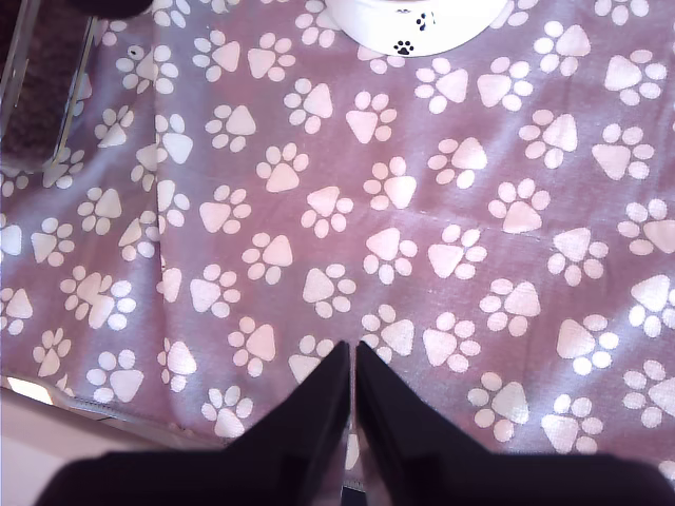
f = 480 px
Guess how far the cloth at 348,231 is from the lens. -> approx. 11.3 in
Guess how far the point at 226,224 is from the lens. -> approx. 11.9 in
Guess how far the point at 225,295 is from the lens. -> approx. 11.7 in
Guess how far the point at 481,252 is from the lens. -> approx. 10.8 in
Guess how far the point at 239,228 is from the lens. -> approx. 11.8 in
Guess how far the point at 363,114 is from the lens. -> approx. 11.6 in
